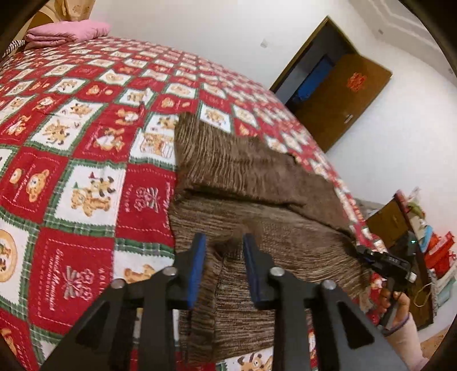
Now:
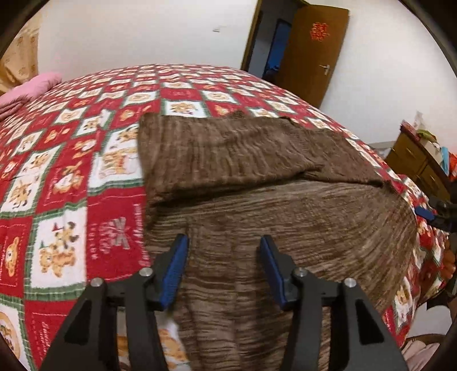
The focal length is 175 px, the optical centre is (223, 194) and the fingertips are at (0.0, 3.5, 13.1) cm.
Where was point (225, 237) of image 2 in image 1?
[223, 227]
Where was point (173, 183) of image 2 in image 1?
[201, 179]
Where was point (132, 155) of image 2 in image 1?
[169, 143]
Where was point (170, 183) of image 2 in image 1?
[199, 179]
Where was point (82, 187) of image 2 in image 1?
[123, 153]
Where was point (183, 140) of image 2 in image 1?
[212, 148]
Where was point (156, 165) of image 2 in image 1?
[191, 161]
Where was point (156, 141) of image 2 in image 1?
[192, 141]
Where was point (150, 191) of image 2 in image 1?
[184, 178]
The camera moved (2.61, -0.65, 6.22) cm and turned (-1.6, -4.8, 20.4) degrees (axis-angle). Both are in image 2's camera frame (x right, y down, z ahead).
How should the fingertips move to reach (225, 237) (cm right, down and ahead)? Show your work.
Same point in image 1: (223, 227)
Lens distortion: small
Corrected for the turn = (223, 227) rotated by (1.6, 4.8, -20.4) degrees = (248, 218)
Parallax in x = 248 - 225 = 23 px
Pixels from centre = 248 - 223 = 25 px
Depth = (focal length · move right - pixels from centre · move ahead) / parallax = (175 · 2.61 - 25 · 6.22) / 23 = (456.75 - 155.5) / 23 = 301.25 / 23 = 13.1 cm
Right of the camera = (x - centre x) · depth / focal length = (225 - 223) · 13.1 / 175 = 0.1 cm
Down from the camera = (y - centre y) · depth / focal length = (237 - 194) · 13.1 / 175 = 3.2 cm
From the fingertips = (right, down, depth) - fingertips = (0.1, 3.2, 13.1) - (0.0, 3.5, 13.1) = (0.1, -0.3, 0.0) cm
Between the fingers? yes
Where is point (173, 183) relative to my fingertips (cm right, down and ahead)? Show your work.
Same point in image 1: (201, 179)
Lens distortion: small
Corrected for the turn = (201, 179) rotated by (1.6, 4.8, -20.4) degrees = (211, 180)
Parallax in x = 211 - 173 = 38 px
Pixels from centre = 211 - 223 = -12 px
Depth = (focal length · move right - pixels from centre · move ahead) / parallax = (175 · 2.61 - (-12) · 6.22) / 38 = (456.75 - (-74.64)) / 38 = 531.39 / 38 = 14.0 cm
Right of the camera ≈ -4.2 cm
Down from the camera ≈ -0.9 cm
From the fingertips = (right, down, depth) - fingertips = (-4.2, -0.9, 14.0) - (0.0, 3.5, 13.1) = (-4.2, -4.4, 0.9) cm
Between the fingers? no
